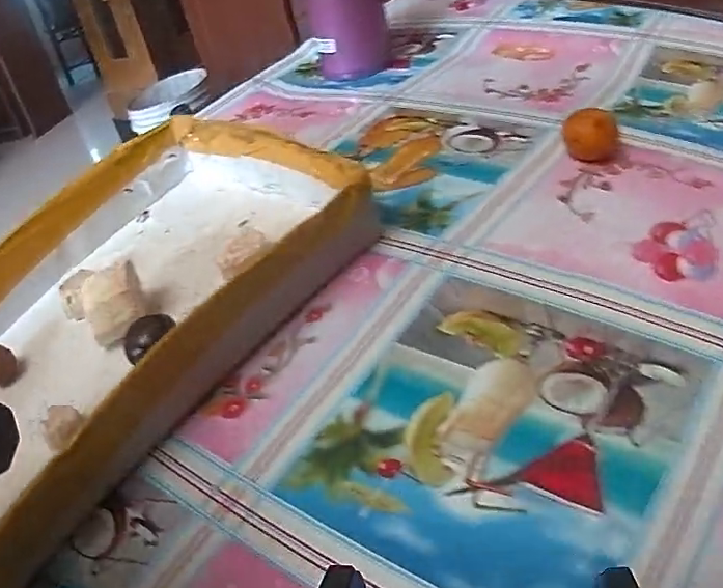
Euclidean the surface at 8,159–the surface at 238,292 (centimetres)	375
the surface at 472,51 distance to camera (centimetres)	50
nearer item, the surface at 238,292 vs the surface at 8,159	surface at 238,292
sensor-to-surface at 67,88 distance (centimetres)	383
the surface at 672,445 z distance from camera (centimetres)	19
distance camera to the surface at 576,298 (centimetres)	26
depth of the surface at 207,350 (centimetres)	26
